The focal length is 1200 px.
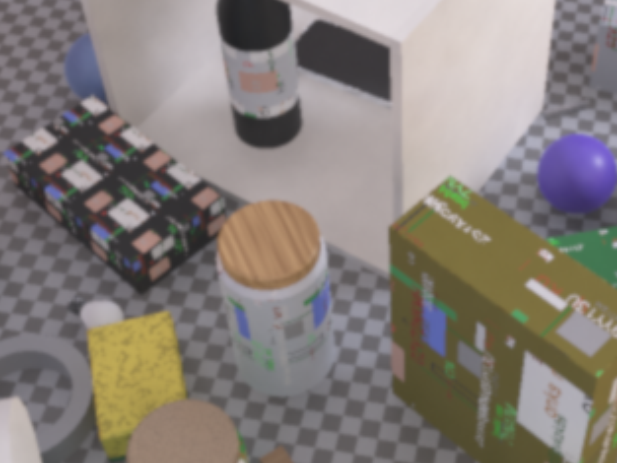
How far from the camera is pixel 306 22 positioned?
1150 mm

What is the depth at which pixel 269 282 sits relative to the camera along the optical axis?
0.793 m

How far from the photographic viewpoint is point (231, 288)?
2.664ft

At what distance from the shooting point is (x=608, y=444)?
30.65 inches

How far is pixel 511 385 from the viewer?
749mm

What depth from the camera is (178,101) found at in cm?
109.4

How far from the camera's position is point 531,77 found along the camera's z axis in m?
1.006

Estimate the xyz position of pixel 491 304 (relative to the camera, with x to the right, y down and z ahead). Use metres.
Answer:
(0.108, 0.043, 0.706)

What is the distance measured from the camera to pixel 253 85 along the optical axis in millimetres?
991

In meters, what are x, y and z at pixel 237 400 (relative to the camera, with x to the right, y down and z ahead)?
(-0.052, 0.125, 0.908)

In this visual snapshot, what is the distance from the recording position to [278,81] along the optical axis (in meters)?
0.993

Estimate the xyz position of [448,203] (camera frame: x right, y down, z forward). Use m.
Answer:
(0.088, -0.017, 0.752)

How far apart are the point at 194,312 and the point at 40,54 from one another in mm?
344
